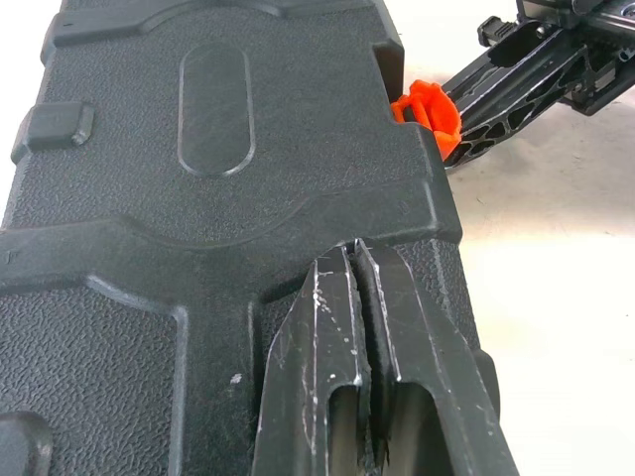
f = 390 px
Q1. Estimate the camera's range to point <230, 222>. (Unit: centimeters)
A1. 10.1 cm

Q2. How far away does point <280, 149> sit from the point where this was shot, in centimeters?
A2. 11.3 cm

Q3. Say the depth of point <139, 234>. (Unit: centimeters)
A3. 9.9 cm

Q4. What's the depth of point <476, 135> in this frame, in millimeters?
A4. 151 mm

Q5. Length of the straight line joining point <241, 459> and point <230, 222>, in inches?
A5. 2.1 in

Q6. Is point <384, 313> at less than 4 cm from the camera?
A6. nope

